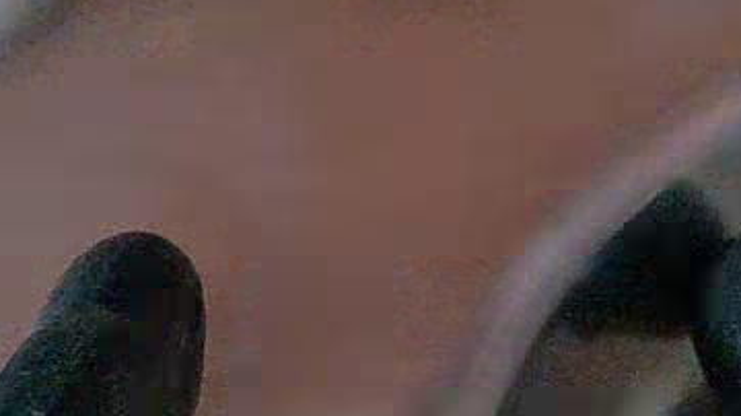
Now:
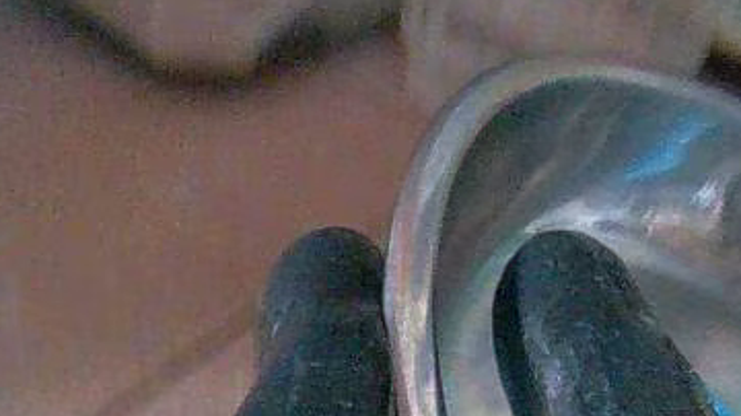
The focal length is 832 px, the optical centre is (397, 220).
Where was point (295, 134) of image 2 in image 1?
[591, 6]
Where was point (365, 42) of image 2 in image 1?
out of view
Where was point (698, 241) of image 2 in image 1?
out of view
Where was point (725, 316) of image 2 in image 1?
out of view
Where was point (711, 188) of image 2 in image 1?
out of view
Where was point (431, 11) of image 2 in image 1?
out of view
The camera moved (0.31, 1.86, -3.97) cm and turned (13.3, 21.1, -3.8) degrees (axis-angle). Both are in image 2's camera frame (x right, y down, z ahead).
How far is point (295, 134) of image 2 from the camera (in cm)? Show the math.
Match in image 1: (591, 6)
Lens distortion: small
Without the rotation = (591, 6) rotated by (-13.3, -21.1, 3.8) degrees = (285, 210)
Shift in y = 210 - 134 = 76 px
Pixels from centre = 210 - 220 = -10 px
Depth = (focal length * move down - pixels from centre * move ahead) / shift = (832 * 1.86 - (-10) * (-3.97)) / 76 = (1547.52 - 39.7) / 76 = 1507.82 / 76 = 19.8 cm
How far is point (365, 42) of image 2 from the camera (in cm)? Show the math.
Match in image 1: out of view, so can't triangulate
Estimated depth: about 23.3 cm
